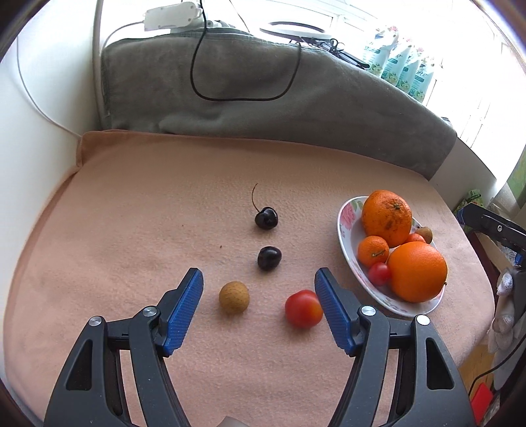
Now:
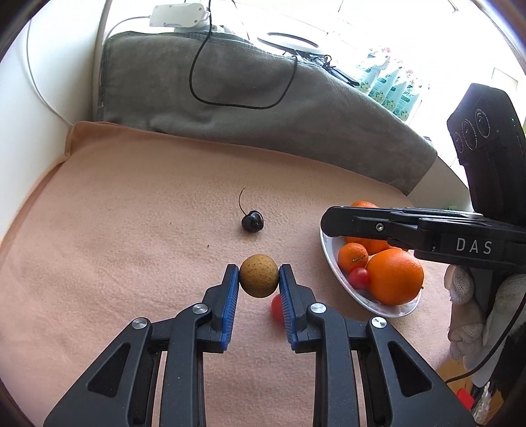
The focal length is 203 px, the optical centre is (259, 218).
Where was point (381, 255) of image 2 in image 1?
[402, 249]
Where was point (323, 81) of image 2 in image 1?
[331, 66]
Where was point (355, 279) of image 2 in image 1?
[375, 275]
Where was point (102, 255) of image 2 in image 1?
[115, 262]
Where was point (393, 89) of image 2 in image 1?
[405, 69]
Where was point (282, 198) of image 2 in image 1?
[298, 191]
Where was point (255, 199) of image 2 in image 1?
[270, 194]
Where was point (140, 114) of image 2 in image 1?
[147, 118]
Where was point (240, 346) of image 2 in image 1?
[251, 349]
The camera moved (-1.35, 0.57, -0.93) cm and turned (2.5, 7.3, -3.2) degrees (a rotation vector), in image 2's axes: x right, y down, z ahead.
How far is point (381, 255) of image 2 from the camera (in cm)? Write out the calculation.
Match in image 1: (402, 249)
Lens distortion: too large to triangulate
Estimated depth ≈ 19.9 cm
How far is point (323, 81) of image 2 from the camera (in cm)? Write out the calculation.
Match in image 1: (331, 66)
Lens distortion: too large to triangulate
Estimated depth ≈ 27.8 cm
